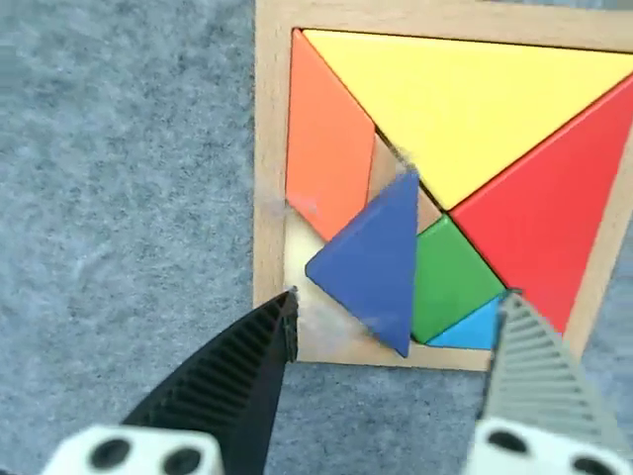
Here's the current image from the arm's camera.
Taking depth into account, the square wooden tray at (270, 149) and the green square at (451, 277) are 72 millimeters apart.
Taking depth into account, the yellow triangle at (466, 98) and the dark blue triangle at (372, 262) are 56 millimeters apart.
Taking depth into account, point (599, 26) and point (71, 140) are 158 millimeters apart.
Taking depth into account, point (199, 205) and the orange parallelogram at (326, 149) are 47 millimeters apart.
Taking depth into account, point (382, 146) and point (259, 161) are 37 millimeters apart.
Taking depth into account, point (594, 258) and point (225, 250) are 124 millimeters apart.
